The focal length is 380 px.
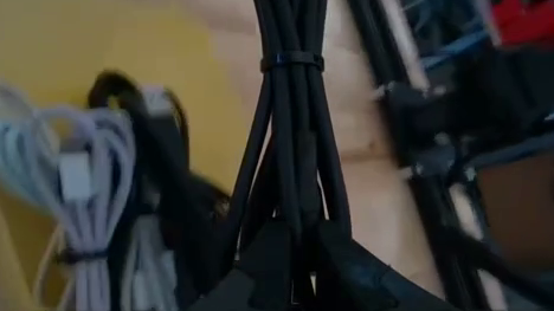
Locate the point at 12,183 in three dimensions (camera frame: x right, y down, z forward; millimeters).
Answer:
(-113, 12, 159)

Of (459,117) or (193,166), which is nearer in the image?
(193,166)

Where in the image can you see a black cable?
[295,111]

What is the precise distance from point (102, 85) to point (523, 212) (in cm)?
205.7

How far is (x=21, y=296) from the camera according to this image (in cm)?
18.0

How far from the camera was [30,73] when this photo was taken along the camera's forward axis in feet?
0.71

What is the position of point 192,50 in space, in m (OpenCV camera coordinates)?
(-0.069, -0.085, 0.313)

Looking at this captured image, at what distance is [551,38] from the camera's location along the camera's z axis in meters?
1.67

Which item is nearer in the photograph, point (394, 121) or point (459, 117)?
point (459, 117)

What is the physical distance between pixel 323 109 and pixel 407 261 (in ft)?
1.29

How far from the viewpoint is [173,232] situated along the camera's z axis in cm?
18.5

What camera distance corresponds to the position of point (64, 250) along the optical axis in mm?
165

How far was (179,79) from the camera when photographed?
0.29m

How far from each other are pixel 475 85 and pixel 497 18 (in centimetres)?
164.9

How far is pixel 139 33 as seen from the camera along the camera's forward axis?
28.1 centimetres

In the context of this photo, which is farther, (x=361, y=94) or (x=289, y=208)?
(x=361, y=94)

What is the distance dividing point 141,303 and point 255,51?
0.26 meters

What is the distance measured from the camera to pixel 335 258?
7.8 centimetres
